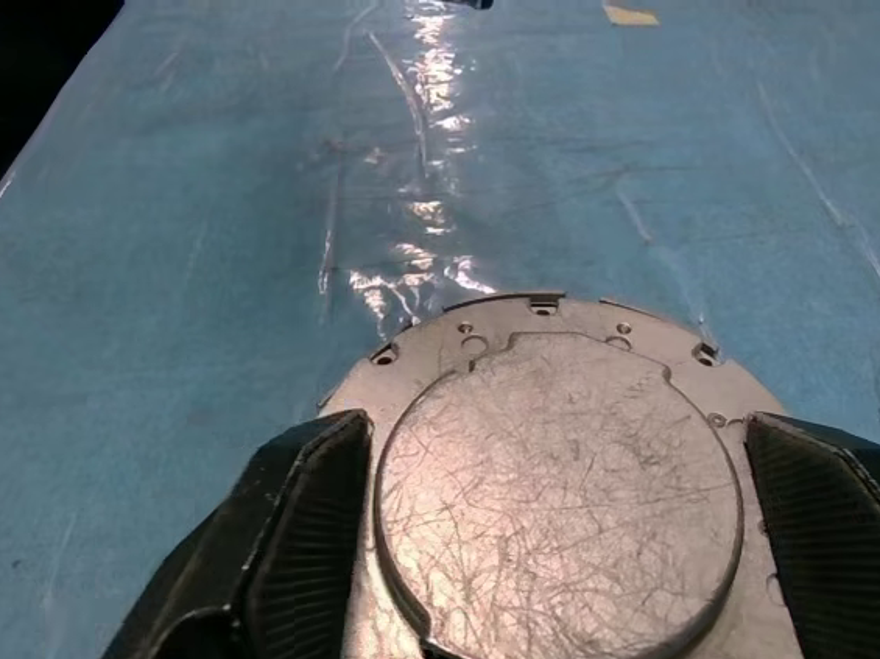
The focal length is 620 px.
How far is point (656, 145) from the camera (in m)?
0.241
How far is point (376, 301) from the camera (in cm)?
18.4
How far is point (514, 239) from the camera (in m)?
0.203
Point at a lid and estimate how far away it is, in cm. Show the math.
Pixel: (556, 497)
Endpoints: (365, 534), (758, 515)
Span in the image = sqrt((758 - 365)^2 + (534 - 515)^2) = 393 px
Actual span ≈ 5.9 cm
Depth = focal length * actual span / span in the image = 620 * 5.9 / 393 = 9.3 cm
